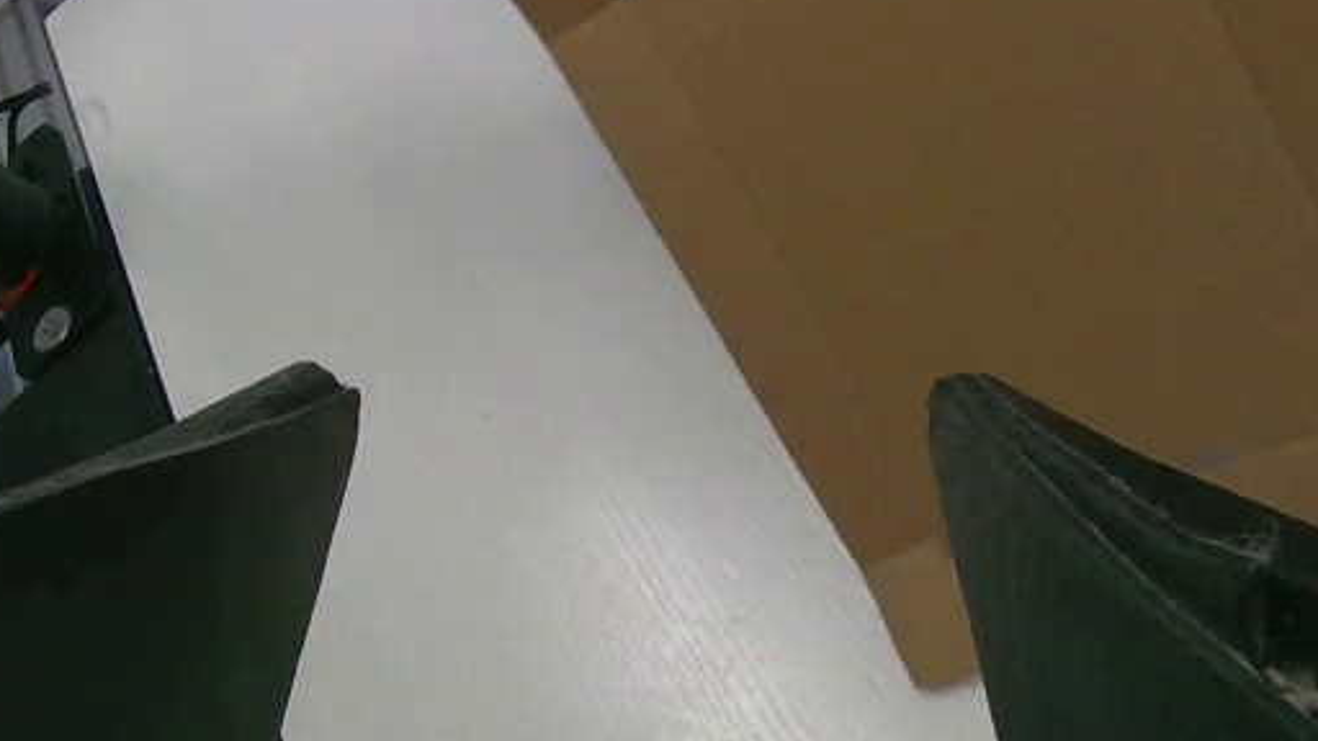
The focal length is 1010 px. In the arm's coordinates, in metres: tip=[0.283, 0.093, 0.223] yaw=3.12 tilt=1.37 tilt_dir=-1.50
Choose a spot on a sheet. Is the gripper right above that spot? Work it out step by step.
Sheet: pixel (997, 91)
Where the gripper would land: (924, 602)
Offset right in the picture ≈ 0.053 m
Offset up in the picture ≈ 0.105 m
Picture right, in the arm's axes = (cos(yaw), sin(yaw)) = (cos(3.12), sin(3.12)) = (-1.000, 0.022)
Picture up, in the arm's axes = (-sin(yaw), cos(yaw)) = (-0.022, -1.000)
Move = offset right × picture right + offset up × picture up = 0.053 × (-1.000, 0.022) + 0.105 × (-0.022, -1.000) = (-0.055, -0.104) m
Goal = tip + move = (0.283, 0.093) + (-0.055, -0.104) = (0.228, -0.011) m
Length of the move = √((-0.055)² + (-0.104)²) = 0.118 m
Lined up (within 0.02 m)? 0.118 ≥ 0.02, so no
